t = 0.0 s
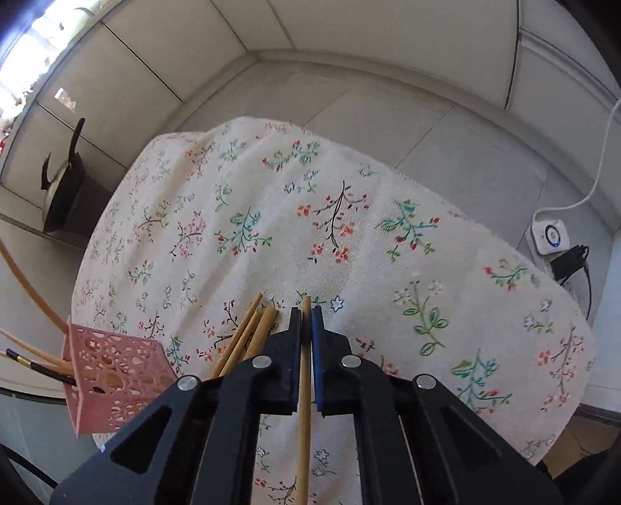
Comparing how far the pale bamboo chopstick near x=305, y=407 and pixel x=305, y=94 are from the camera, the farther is pixel x=305, y=94.
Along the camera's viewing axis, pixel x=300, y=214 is 174 millimeters out.
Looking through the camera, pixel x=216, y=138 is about 262 millimeters away.
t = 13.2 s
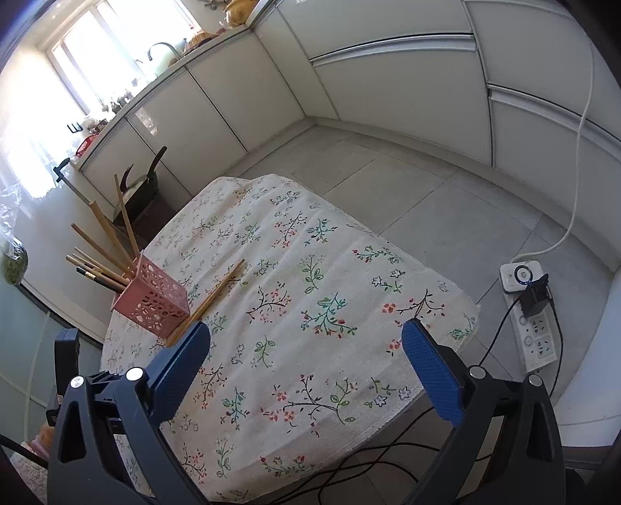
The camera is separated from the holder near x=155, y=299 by 274 millimeters.
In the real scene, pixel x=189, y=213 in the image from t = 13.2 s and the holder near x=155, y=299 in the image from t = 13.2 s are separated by 332 millimeters, point to point.
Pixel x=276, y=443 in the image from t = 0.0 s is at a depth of 128 millimeters.
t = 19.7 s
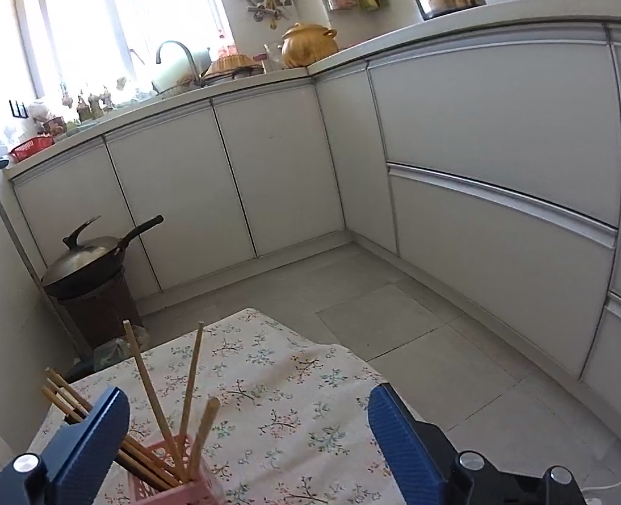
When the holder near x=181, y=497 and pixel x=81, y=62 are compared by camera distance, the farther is pixel x=81, y=62.
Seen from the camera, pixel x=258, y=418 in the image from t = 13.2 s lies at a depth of 175 millimeters.
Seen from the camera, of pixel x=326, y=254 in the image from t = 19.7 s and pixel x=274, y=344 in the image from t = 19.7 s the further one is pixel x=326, y=254 in the image from t = 19.7 s.
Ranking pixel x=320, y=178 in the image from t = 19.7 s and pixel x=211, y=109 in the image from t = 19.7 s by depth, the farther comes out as pixel x=320, y=178 in the image from t = 19.7 s.
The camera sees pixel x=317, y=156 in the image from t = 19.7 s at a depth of 1361 millimeters.
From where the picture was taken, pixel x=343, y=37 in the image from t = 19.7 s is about 1455 millimeters away.
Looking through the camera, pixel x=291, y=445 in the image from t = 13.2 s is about 148 millimeters away.
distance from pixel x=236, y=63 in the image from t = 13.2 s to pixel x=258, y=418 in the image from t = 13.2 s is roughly 1392 millimeters
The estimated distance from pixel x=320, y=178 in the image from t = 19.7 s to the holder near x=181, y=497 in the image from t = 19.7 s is 1275 millimeters.
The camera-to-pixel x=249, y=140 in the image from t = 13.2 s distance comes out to 1200 millimeters.
